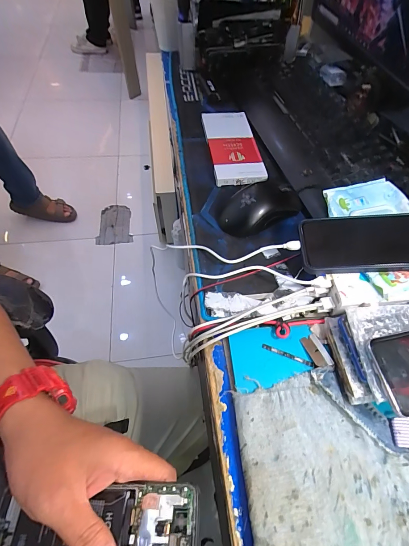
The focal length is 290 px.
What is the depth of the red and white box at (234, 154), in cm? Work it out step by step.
Edge pixels: (226, 112), (243, 184)
Physical size ~ 12.7 cm
Size in the image = sqrt((243 - 226)**2 + (184 - 112)**2) = 74 px
Depth = focal length * physical size / size in the image = 290 * 12.7 / 74 = 49.8 cm
